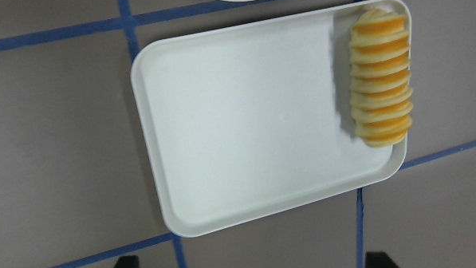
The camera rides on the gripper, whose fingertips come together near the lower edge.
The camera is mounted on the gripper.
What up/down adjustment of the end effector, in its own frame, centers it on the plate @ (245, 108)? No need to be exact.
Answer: Up by 2 in.
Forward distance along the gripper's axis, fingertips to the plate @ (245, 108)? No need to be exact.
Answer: About 10 in.
